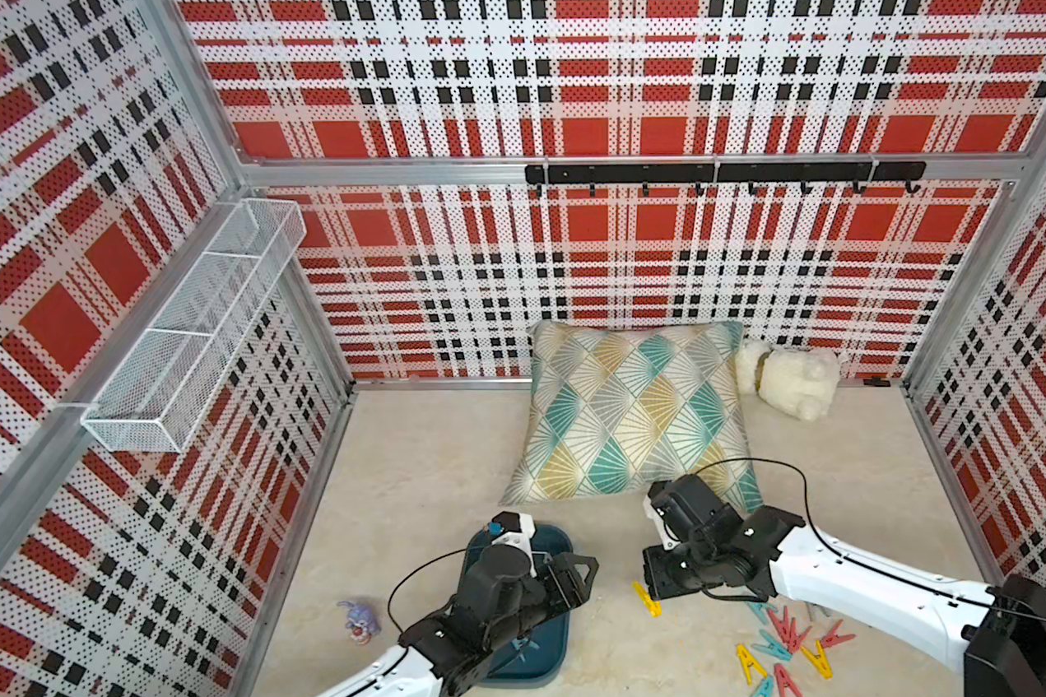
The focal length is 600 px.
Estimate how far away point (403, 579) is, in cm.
72.2
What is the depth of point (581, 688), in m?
0.847
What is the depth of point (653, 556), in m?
0.747
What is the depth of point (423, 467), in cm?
110.7
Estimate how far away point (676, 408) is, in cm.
96.7
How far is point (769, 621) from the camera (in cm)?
90.6
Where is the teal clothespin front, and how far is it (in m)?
(764, 689), 0.832 m
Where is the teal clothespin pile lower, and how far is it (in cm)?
(769, 646), 88.1 cm
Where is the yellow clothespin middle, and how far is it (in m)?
(749, 665), 0.858 m
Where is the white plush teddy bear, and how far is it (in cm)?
(788, 384), 113.0 cm
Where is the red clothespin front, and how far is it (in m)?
(785, 683), 0.842 m
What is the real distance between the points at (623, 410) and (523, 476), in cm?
19.3
